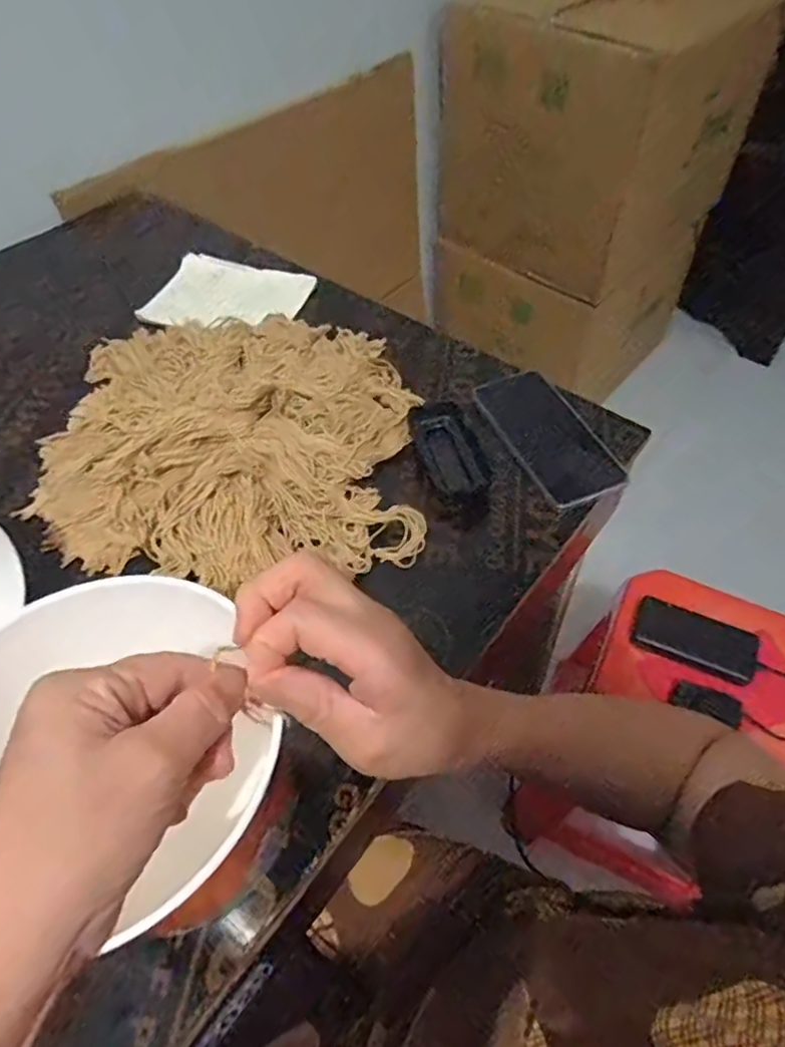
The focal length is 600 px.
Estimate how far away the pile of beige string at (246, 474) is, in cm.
52.2
